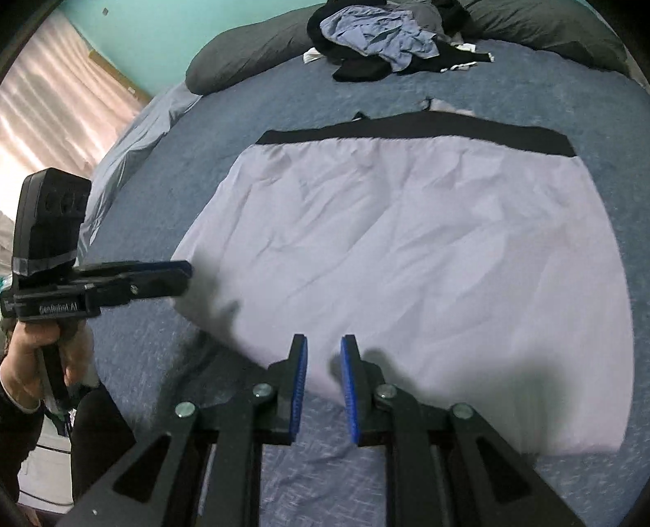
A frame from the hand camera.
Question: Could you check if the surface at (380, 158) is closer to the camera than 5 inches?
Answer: No.

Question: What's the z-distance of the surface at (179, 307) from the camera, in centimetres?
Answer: 25.1

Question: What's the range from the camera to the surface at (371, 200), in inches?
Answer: 8.6

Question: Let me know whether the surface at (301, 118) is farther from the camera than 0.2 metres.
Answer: Yes.

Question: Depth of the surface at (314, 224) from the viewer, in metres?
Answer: 0.226

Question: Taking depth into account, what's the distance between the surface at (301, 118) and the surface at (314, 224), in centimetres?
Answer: 30.4

